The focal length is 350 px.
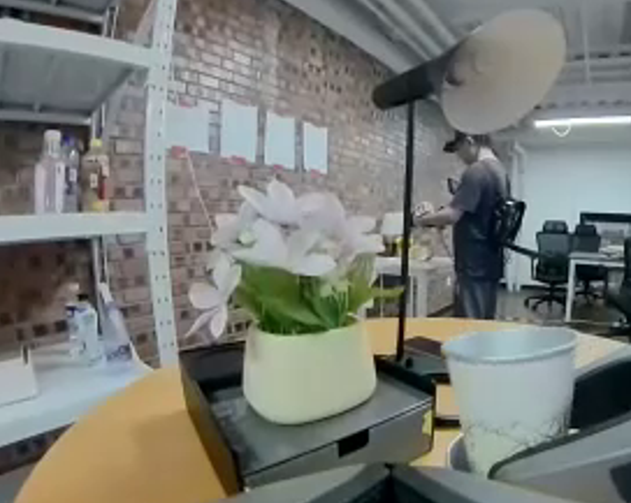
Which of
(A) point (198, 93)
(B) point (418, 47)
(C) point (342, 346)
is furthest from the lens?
(B) point (418, 47)

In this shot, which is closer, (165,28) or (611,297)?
(165,28)

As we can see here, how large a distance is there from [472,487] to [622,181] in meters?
5.232

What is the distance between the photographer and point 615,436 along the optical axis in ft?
0.300

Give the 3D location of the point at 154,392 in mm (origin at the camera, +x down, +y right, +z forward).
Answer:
(202, -245, 485)

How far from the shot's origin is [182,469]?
11.93 inches

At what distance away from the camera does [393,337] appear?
0.705 metres

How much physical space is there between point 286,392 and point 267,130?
180.3cm

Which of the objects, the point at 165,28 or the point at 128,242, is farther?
the point at 128,242

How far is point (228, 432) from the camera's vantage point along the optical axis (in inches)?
10.56

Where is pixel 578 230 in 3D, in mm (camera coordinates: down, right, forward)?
(-358, 3380, 3768)

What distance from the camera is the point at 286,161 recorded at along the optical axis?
1.988 meters

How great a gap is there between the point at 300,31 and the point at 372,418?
2301 millimetres

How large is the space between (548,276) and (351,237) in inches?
176.37

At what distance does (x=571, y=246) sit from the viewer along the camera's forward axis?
3.690 meters

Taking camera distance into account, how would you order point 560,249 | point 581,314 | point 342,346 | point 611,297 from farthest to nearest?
point 560,249, point 581,314, point 611,297, point 342,346

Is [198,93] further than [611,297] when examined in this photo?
No

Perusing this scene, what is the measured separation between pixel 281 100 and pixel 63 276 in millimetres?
1395

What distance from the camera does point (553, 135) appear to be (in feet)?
13.353

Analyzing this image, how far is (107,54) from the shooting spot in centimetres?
74.6

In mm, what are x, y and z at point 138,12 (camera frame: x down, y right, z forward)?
(-1022, -783, 1337)

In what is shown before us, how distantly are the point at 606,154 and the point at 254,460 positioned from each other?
17.251 feet

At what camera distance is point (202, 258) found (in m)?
1.639
